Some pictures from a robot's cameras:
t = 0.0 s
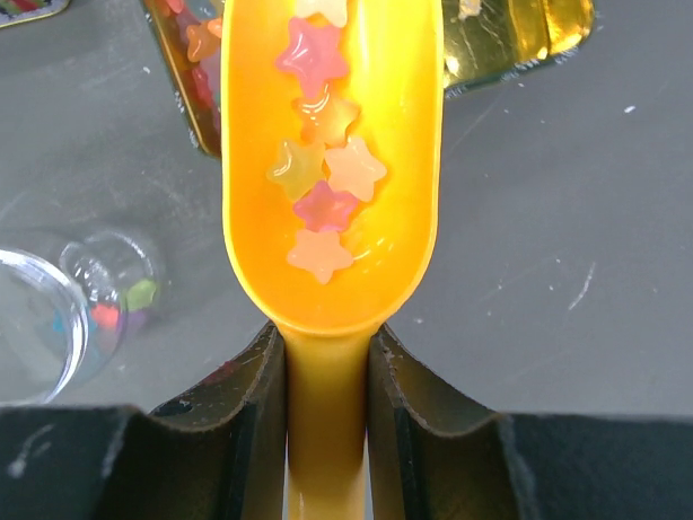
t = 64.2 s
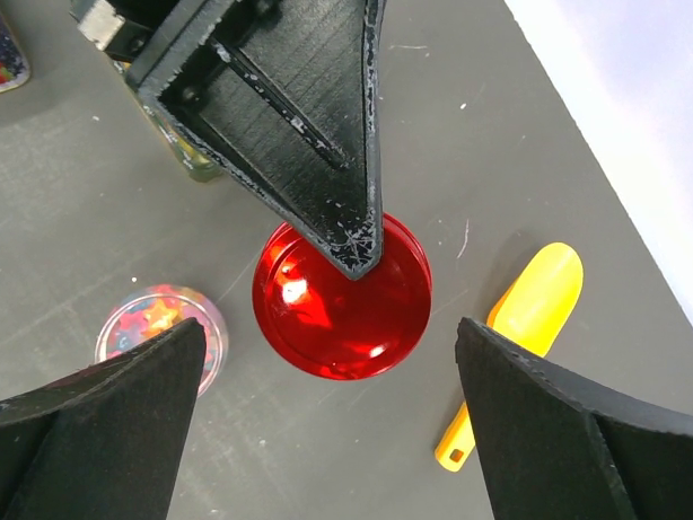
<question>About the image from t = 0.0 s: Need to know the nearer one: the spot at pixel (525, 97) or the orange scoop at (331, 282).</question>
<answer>The orange scoop at (331, 282).</answer>
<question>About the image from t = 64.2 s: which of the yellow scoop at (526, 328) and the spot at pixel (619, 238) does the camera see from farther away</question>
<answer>The spot at pixel (619, 238).</answer>
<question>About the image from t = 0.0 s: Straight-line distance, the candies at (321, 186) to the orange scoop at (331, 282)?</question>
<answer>26 millimetres.</answer>
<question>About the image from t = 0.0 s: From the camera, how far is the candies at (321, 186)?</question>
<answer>119 millimetres.</answer>
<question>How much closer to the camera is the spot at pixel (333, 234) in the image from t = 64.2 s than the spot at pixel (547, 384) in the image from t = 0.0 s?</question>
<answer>203 millimetres.</answer>
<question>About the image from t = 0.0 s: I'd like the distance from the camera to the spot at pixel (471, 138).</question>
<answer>305 millimetres.</answer>
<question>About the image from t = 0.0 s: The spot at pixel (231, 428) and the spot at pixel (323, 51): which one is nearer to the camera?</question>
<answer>The spot at pixel (231, 428).</answer>
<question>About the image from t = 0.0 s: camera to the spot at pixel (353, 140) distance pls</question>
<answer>117 millimetres.</answer>
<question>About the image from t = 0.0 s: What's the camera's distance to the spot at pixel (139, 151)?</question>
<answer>268 millimetres.</answer>
